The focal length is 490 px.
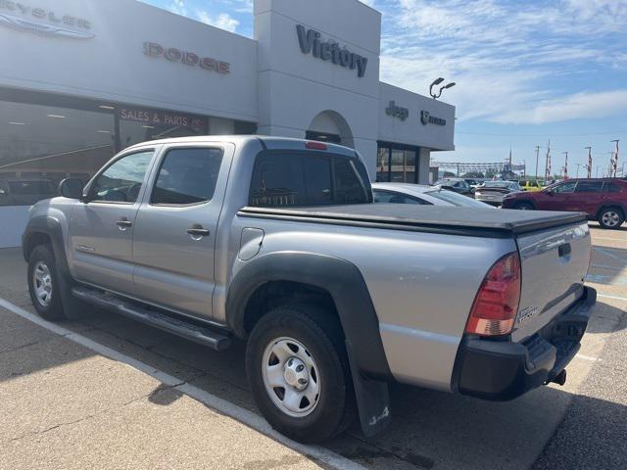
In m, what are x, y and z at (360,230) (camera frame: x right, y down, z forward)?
(0.26, -0.02, 2.73)

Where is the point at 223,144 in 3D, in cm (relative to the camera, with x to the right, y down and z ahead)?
(-67, -68, 367)

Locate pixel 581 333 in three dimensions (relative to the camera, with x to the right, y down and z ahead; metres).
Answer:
(1.75, 0.64, 3.19)

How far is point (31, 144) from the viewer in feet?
34.8

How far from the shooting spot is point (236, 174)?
3.49m

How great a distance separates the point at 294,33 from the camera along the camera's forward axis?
47.7ft

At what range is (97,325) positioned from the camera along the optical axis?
5.23 meters

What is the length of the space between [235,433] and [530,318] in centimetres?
192

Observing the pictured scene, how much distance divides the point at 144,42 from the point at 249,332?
9.86 metres

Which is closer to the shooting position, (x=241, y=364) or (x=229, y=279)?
(x=229, y=279)

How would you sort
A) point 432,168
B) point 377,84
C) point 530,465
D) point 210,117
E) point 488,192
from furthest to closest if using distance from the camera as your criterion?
point 432,168
point 488,192
point 377,84
point 210,117
point 530,465

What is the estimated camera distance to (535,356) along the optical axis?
2.48m

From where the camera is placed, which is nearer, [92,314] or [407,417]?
[407,417]

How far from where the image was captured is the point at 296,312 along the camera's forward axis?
9.70ft

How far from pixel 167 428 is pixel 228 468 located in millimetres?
632

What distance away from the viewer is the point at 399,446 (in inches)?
121

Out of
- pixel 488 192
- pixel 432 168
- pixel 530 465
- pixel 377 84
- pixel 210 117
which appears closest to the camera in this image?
pixel 530 465

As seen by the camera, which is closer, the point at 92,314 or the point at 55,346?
the point at 55,346

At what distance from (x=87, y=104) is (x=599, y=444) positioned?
11489mm

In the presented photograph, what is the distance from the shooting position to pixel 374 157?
1909 centimetres

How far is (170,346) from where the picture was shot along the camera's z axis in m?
4.64

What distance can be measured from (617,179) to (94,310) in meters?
18.1

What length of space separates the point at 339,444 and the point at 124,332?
2.91 metres
